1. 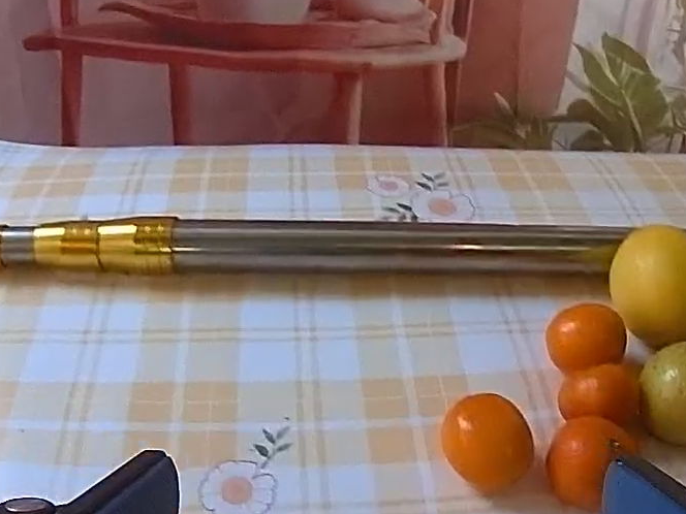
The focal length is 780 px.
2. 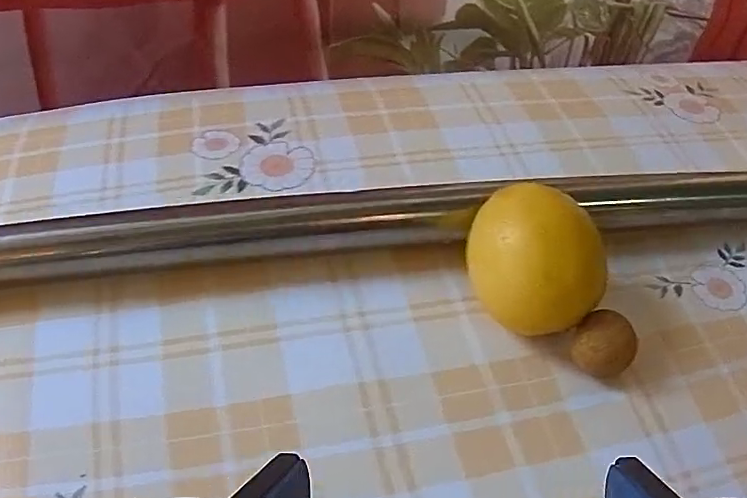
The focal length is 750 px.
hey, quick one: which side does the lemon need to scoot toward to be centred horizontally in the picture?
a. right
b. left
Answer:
b
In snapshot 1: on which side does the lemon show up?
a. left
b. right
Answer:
b
